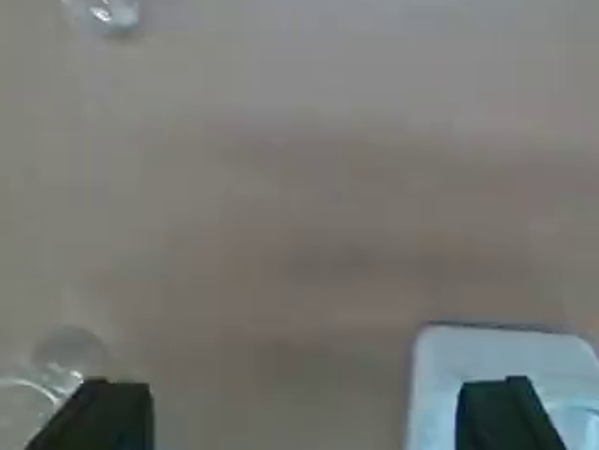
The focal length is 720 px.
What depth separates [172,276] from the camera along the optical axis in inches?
23.46

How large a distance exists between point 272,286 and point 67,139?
0.650 ft

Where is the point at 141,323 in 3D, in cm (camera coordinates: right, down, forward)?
(-12.9, 8.0, 61.0)

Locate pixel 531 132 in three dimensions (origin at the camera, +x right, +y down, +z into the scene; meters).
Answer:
(0.178, -0.071, 0.535)

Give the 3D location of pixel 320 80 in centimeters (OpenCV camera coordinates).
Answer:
(1.7, -11.0, 53.8)

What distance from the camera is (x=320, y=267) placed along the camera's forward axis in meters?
0.582

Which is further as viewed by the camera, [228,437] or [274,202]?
[228,437]

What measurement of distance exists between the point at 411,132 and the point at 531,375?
0.197 m

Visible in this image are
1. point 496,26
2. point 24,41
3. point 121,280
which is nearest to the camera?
point 496,26

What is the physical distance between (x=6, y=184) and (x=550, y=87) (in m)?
0.432

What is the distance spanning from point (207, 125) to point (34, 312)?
21.8 cm

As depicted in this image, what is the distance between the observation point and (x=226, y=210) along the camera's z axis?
575 mm

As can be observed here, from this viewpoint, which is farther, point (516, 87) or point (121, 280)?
point (121, 280)

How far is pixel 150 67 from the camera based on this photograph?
1.793ft

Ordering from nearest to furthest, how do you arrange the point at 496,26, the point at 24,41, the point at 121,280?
1. the point at 496,26
2. the point at 24,41
3. the point at 121,280

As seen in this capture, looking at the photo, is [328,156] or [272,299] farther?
[272,299]

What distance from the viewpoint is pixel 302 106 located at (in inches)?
21.45

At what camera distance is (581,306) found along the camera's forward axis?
572 mm

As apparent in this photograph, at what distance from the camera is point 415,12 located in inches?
20.32

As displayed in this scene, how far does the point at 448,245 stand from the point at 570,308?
0.375 feet

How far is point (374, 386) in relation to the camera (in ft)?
1.998

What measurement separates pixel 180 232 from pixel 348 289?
14.3cm

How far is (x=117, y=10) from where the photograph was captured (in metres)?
0.536
